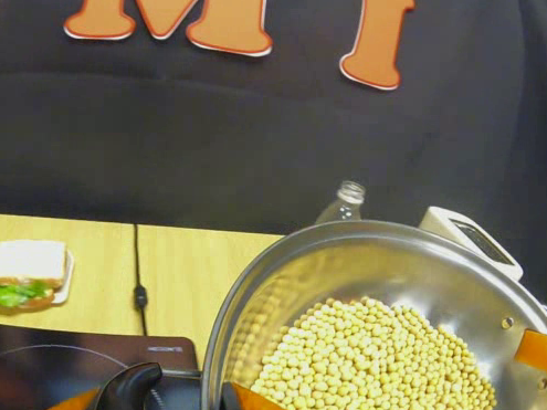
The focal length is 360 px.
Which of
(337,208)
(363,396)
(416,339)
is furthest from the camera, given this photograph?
(337,208)

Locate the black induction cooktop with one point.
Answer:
[2,374]

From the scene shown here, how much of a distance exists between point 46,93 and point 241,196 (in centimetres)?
46.0

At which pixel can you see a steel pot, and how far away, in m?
(334, 239), 0.239 m

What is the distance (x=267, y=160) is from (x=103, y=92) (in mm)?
356

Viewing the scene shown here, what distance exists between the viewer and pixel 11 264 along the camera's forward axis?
377mm

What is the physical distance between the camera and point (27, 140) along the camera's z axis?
0.544 m

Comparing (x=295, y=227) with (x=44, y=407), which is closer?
(x=44, y=407)

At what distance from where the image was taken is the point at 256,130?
2.233ft

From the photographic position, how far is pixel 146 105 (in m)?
0.590

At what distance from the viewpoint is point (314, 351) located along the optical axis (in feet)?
0.701

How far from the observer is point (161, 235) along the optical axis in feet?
2.105

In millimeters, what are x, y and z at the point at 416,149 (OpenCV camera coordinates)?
(362, -154, 820)

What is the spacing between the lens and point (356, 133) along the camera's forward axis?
0.745m

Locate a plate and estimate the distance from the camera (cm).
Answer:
(63, 291), 40.8 cm

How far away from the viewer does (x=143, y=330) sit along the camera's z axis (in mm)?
403

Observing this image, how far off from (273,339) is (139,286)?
0.318 metres

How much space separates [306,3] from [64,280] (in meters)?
0.677

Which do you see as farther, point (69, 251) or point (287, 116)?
point (287, 116)

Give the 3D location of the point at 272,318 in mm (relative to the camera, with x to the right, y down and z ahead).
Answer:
(2, 78, 209)
